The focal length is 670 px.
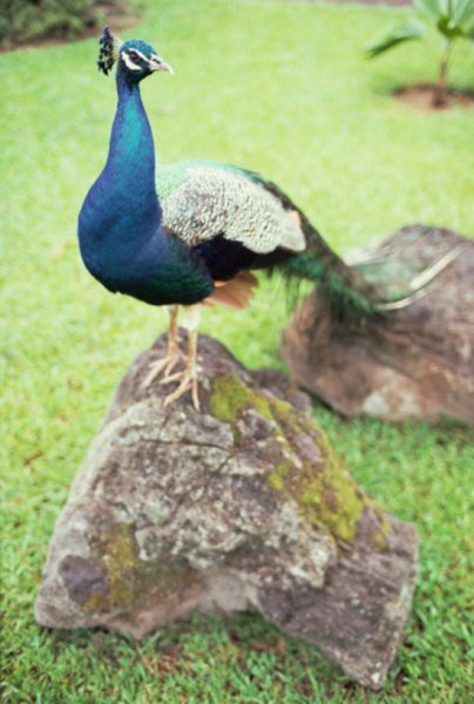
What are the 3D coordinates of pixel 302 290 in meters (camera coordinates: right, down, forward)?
(0.44, -0.41, 4.46)

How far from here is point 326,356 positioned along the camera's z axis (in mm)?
3701

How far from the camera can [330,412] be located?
148 inches

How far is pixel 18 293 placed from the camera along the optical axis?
4.60m

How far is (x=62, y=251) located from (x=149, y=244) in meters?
3.14

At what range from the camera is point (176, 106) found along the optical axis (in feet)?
23.3

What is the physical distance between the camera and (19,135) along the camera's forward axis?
6.46 meters

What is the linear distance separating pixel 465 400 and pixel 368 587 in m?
1.41

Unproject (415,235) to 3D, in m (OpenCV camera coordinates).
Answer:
(0.99, -0.65, 3.69)

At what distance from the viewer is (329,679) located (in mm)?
2477

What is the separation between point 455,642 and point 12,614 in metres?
1.77

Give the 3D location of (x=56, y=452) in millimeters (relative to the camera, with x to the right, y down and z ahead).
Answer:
(-940, 523, 3473)

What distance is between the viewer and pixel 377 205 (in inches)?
219

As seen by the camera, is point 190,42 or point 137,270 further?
point 190,42

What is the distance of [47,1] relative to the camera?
25.1 ft

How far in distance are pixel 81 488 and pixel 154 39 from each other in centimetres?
689

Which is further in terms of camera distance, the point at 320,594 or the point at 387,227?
the point at 387,227

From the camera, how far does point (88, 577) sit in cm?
246

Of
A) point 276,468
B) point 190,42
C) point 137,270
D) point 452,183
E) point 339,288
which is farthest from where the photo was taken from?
point 190,42

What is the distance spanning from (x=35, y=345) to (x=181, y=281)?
87.1 inches

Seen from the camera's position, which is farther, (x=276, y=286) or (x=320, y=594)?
(x=276, y=286)

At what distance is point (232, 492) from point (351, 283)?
1.27 metres

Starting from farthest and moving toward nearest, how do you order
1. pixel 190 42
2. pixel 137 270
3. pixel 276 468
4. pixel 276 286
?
1. pixel 190 42
2. pixel 276 286
3. pixel 276 468
4. pixel 137 270
